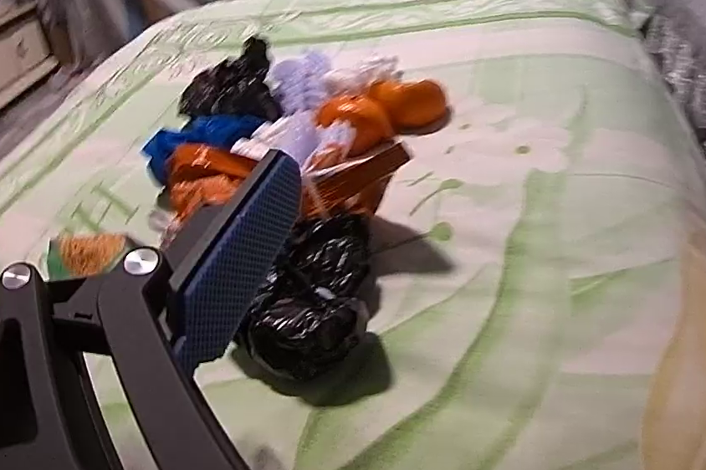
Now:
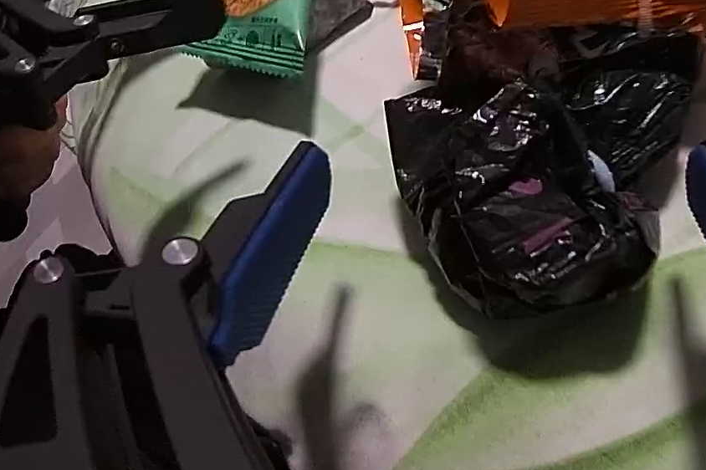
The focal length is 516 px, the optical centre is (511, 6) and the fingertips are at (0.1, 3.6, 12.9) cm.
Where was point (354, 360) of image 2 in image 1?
[242, 433]
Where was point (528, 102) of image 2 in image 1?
[274, 268]
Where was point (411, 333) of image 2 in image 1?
[267, 410]
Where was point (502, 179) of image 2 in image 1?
[270, 298]
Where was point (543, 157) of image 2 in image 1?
[287, 287]
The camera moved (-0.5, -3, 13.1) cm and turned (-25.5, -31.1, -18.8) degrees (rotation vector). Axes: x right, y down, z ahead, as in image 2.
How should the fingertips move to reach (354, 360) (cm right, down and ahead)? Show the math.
Match in image 1: (242, 433)
Lens distortion: too large to triangulate
Depth by eye ≈ 11.0 cm
Right of the camera ≈ -4.2 cm
Down from the camera ≈ 9.6 cm
Offset = (right, down, depth) - fingertips = (-4.2, 9.6, 11.0) - (0.1, 3.6, 12.9) = (-4.3, 6.0, -1.9) cm
Is that point where the fingertips would close? no
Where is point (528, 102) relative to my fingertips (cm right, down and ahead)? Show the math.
Match in image 1: (274, 268)
Lens distortion: too large to triangulate
Depth by eye ≈ 13.0 cm
Right of the camera = (x - centre x) × depth / focal length = (528 - 511) × 13.0 / 516 = 0.4 cm
Down from the camera = (y - centre y) × depth / focal length = (102 - 6) × 13.0 / 516 = 2.4 cm
Offset = (right, down, depth) - fingertips = (0.4, 2.4, 13.0) - (0.1, 3.6, 12.9) = (0.3, -1.2, 0.1) cm
Is that point where the fingertips would close? maybe
